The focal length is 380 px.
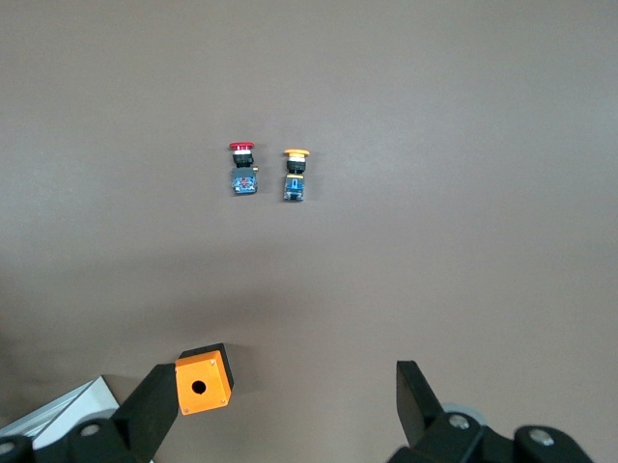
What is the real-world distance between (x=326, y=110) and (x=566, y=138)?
39.1 centimetres

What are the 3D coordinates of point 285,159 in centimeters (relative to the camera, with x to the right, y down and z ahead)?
(-4.1, -11.6, 59.2)

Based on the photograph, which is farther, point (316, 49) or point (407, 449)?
point (316, 49)

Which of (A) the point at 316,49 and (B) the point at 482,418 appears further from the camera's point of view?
(B) the point at 482,418

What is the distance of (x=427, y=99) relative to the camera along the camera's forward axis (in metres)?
0.587

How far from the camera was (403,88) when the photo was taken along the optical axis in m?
0.584

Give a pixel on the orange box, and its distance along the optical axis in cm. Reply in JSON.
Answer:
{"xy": [203, 381], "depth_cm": 56.3}

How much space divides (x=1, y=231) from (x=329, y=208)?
0.526 m

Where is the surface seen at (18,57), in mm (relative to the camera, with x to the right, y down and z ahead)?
(-444, -267, 562)

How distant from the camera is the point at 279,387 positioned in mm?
635

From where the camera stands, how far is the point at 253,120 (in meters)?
0.583

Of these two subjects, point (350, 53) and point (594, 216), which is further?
point (594, 216)

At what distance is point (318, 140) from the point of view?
23.22 inches

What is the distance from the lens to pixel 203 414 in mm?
636

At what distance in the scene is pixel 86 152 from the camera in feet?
1.907

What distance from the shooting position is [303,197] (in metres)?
0.600

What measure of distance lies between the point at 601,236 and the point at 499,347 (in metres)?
0.251

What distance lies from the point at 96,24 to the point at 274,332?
553mm
